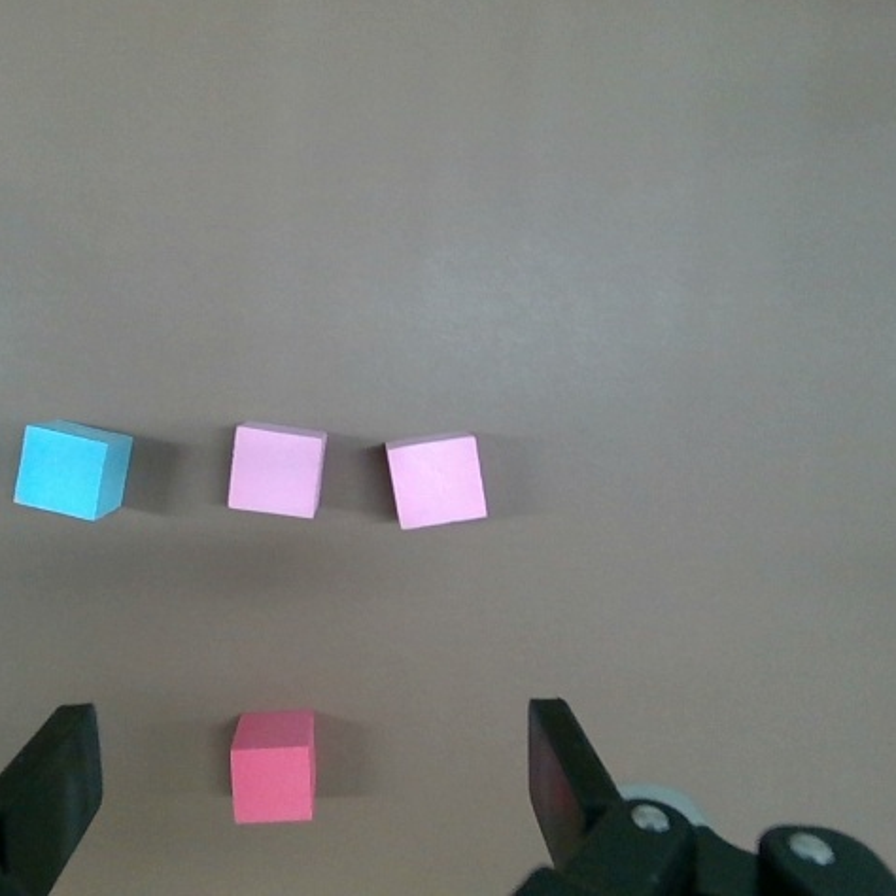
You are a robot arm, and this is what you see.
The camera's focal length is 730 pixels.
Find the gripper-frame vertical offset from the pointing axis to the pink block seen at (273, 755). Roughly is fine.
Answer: down by 21 centimeters
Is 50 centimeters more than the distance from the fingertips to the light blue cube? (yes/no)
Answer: yes
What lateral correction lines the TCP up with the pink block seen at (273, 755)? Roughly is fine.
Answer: left by 5 centimeters
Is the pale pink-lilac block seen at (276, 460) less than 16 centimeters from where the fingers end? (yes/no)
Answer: no
